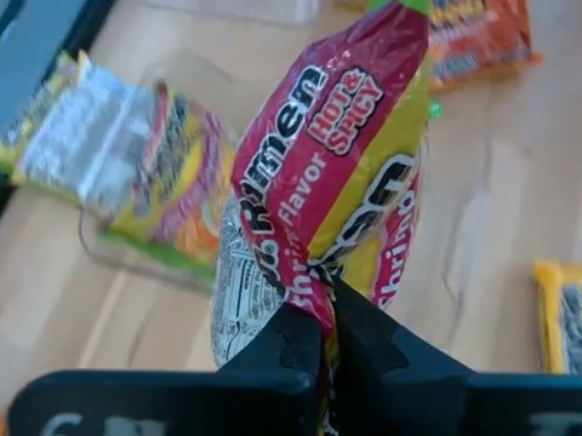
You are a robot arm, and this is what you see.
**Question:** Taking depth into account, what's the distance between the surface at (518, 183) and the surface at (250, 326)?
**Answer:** The straight-line distance between the surface at (518, 183) and the surface at (250, 326) is 13.3 inches.

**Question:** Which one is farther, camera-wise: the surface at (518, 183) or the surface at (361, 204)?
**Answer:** Ranking the surface at (518, 183) and the surface at (361, 204) by depth, the farther comes out as the surface at (518, 183).

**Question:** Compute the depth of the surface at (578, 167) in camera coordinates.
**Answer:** In this image, the depth of the surface at (578, 167) is roughly 14.1 inches.

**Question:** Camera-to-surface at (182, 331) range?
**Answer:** The estimated depth of the surface at (182, 331) from the camera is 13.4 inches.

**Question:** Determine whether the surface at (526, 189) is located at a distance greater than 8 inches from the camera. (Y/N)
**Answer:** Y

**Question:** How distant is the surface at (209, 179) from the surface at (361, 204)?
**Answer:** The vector from the surface at (361, 204) to the surface at (209, 179) has a length of 9.6 inches.

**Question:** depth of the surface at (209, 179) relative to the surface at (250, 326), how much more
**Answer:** Taking the surface at (250, 326) as the reference, the surface at (209, 179) is farther away by 8.2 inches.

